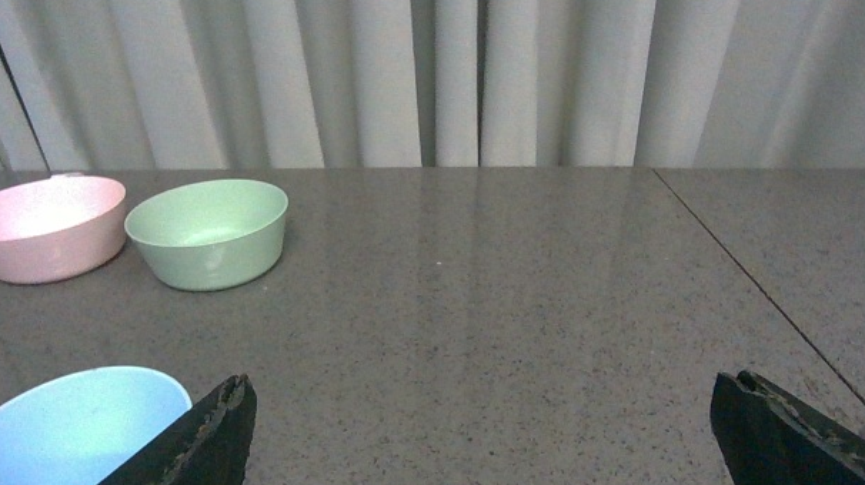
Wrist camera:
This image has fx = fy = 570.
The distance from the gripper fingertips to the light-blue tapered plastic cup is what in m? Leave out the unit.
0.195
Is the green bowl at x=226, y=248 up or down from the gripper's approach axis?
down
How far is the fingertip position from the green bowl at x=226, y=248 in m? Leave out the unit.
0.317
